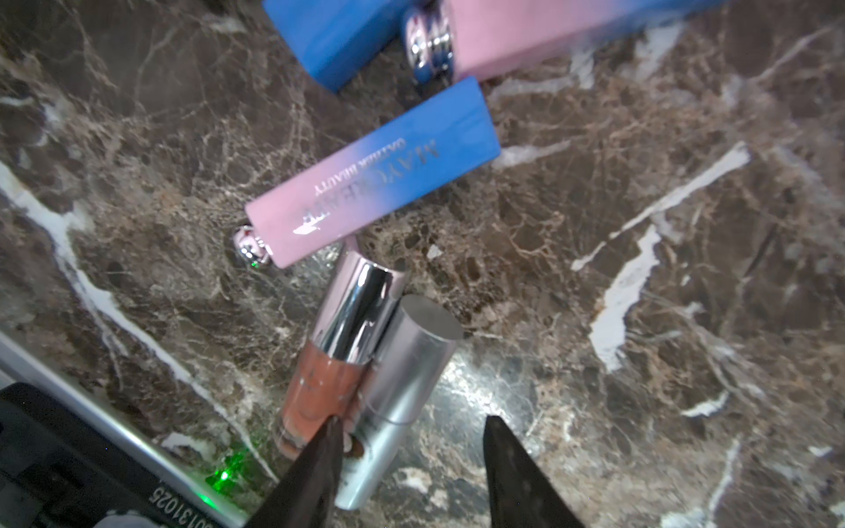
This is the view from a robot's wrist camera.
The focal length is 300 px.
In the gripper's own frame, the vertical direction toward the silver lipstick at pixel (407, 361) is up.
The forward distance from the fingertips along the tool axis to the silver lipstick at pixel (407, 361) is 5 millimetres.
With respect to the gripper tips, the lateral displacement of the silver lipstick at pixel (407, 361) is 2 millimetres left.
